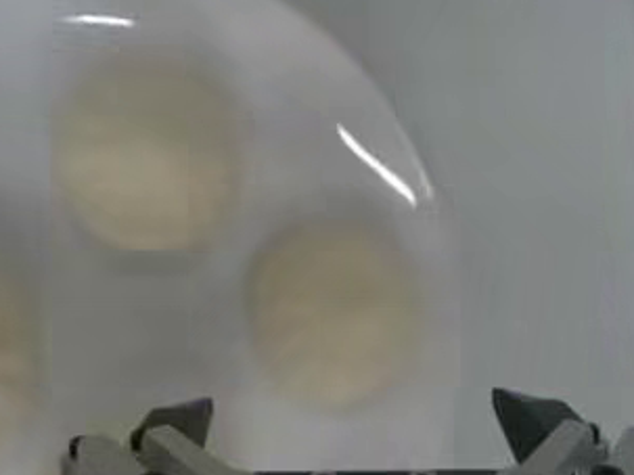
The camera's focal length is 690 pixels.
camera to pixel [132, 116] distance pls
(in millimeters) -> 295mm
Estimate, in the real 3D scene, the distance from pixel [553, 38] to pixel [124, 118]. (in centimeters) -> 27.8cm
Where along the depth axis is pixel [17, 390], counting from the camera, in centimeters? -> 26.4cm
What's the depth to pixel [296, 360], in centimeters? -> 31.8cm
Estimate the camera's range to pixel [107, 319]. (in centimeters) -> 28.3cm
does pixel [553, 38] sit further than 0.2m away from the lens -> yep
